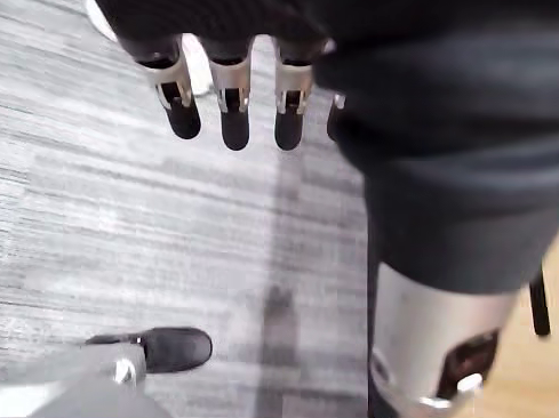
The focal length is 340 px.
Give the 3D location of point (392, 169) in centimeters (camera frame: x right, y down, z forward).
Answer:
(2.0, -0.7, 6.2)

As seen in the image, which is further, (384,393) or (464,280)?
(384,393)

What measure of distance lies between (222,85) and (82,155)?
652 millimetres

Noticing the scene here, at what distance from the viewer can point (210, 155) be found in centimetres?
82.1

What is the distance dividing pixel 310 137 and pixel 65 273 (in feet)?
2.264

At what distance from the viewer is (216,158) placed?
82.4 cm

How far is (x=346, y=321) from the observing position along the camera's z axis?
76.4 cm

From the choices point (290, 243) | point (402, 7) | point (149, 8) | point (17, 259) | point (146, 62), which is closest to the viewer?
point (402, 7)

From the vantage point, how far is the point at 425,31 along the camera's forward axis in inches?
1.96

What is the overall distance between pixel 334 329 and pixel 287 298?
0.405 ft

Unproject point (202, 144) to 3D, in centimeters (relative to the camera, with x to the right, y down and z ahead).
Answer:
(-18.2, -15.2, 82.4)

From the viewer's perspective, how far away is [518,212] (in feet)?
0.191

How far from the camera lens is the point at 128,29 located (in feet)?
0.283

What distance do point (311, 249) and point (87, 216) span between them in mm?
479

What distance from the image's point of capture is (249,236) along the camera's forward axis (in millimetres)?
771

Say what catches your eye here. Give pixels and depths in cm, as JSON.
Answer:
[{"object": "floor", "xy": [36, 192], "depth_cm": 63.5}]

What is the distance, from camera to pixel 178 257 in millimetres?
689

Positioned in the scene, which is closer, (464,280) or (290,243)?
(464,280)
